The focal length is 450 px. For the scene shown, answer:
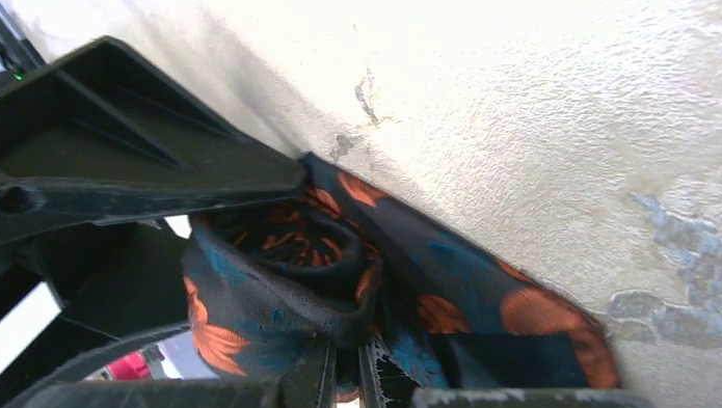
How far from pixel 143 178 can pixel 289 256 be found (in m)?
0.049

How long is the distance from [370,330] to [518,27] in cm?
8.3

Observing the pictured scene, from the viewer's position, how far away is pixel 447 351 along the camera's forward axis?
0.131 m

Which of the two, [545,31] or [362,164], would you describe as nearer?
[545,31]

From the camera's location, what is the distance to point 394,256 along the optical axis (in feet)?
0.440

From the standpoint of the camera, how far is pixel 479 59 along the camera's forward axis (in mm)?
96

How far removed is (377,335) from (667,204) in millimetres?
82

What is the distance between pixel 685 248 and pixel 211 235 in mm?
119

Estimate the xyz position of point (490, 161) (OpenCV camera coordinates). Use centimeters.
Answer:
(3.0, -1.0, 10.5)

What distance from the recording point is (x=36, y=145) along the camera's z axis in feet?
0.437

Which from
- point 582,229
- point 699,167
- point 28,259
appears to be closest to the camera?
point 699,167

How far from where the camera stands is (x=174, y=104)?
153 millimetres

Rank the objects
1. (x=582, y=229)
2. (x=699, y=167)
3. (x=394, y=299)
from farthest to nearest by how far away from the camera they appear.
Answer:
1. (x=394, y=299)
2. (x=582, y=229)
3. (x=699, y=167)

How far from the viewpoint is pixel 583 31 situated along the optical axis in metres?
0.078

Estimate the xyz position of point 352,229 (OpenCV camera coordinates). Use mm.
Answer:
(-3, 8, 141)

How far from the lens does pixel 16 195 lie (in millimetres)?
113

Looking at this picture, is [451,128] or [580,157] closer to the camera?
[580,157]

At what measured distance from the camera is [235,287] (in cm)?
13.0

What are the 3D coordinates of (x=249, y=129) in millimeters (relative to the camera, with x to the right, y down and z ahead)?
(-46, -31, 187)

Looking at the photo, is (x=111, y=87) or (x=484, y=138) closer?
(x=484, y=138)

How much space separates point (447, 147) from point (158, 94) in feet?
0.332

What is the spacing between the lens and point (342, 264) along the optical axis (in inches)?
5.13

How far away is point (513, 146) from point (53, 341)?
181mm
